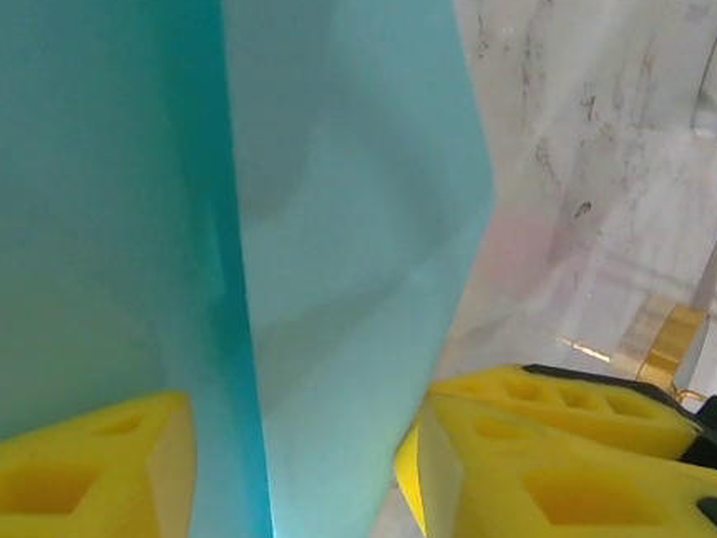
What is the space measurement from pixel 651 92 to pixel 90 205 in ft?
0.78

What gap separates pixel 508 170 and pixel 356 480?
8.4 centimetres

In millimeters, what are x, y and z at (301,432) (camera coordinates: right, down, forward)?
(-10, 29, 119)

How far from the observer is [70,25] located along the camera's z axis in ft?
0.21

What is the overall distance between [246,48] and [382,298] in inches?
2.24

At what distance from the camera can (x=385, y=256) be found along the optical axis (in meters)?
0.12

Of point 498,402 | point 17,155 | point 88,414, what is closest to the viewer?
point 17,155

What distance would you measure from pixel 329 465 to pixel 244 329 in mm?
40

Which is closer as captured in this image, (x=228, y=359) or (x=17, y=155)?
(x=17, y=155)

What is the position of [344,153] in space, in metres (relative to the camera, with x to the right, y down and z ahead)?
(-0.002, -0.019, 0.105)

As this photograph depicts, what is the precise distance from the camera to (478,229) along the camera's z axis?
0.16 m

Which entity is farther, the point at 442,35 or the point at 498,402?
the point at 498,402

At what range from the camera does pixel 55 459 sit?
0.226 ft

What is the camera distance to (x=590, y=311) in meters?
0.29

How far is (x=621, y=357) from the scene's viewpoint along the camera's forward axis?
402 mm

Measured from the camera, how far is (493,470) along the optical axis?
7.1cm

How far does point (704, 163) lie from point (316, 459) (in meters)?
0.36

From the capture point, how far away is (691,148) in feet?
1.16

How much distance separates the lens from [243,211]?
0.302 feet

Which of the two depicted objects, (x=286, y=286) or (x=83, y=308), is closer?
(x=83, y=308)

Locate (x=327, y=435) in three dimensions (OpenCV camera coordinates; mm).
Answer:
(-6, 31, 125)

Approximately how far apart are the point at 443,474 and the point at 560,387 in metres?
0.08

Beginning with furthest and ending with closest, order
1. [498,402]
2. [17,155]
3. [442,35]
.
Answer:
[498,402]
[442,35]
[17,155]
